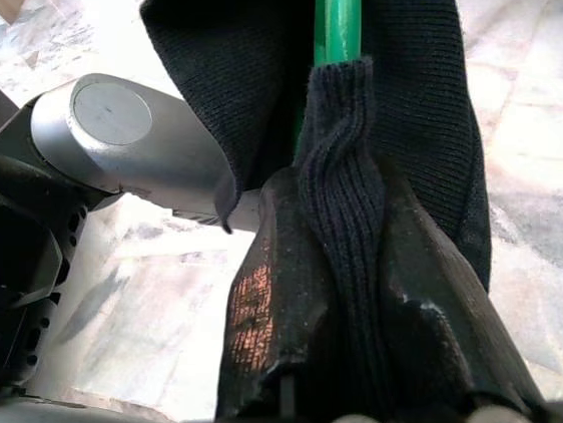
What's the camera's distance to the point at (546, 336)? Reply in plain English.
The picture puts the point at (546, 336) at a depth of 28.6in.
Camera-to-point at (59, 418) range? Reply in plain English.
The range from the camera to the point at (59, 418) is 8.9in.
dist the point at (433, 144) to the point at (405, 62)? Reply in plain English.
As the crow flies, the point at (433, 144) to the point at (405, 62) is 0.8in.
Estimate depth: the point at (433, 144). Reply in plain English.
The point at (433, 144) has a depth from the camera of 3.9in.
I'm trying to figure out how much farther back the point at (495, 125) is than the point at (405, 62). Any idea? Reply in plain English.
Relative to the point at (405, 62), the point at (495, 125) is further back by 34.1in.
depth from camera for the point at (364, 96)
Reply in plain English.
The point at (364, 96) has a depth from the camera of 2.6in.
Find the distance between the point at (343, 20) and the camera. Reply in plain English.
The point at (343, 20) lies at roughly 3.0in from the camera.
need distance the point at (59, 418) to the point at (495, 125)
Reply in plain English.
A string stretched from the point at (59, 418) to the point at (495, 125) would measure 40.6in.
